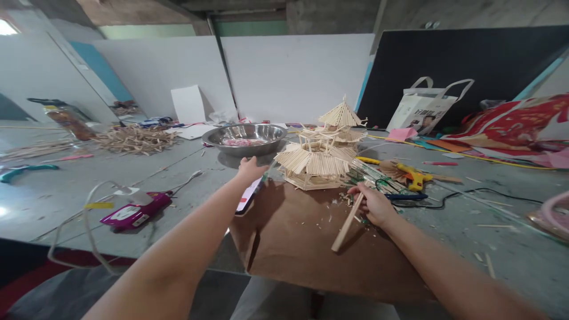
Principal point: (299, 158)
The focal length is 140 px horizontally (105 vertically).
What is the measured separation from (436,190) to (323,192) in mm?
334

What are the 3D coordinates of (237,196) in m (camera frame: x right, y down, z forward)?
(-0.119, 0.096, 0.272)

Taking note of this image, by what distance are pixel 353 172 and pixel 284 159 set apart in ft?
0.819

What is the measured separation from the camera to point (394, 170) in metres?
0.480

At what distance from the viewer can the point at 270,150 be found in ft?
1.973

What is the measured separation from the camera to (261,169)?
344mm

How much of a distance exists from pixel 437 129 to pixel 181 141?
5.036ft

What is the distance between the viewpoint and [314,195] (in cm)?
38.8

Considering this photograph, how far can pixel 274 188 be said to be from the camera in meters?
0.412

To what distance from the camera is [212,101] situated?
946 millimetres

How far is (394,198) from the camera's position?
1.196 ft

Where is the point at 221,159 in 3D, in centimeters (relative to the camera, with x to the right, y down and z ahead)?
(-31.6, 0.6, 57.7)

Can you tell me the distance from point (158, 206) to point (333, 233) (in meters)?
0.414

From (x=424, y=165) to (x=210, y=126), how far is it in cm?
116.1

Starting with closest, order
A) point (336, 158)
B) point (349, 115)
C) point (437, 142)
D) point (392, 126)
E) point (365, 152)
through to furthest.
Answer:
point (336, 158), point (349, 115), point (365, 152), point (437, 142), point (392, 126)

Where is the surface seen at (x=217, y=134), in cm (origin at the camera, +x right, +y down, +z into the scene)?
(-32.3, -13.0, 56.1)

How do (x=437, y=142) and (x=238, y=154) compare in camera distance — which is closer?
(x=238, y=154)

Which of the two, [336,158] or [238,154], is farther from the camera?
[238,154]

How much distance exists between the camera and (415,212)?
0.345 meters

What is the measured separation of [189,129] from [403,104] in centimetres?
124.7

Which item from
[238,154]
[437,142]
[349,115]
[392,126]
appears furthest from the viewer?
[392,126]

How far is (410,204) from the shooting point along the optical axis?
368 millimetres

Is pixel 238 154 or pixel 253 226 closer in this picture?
pixel 253 226
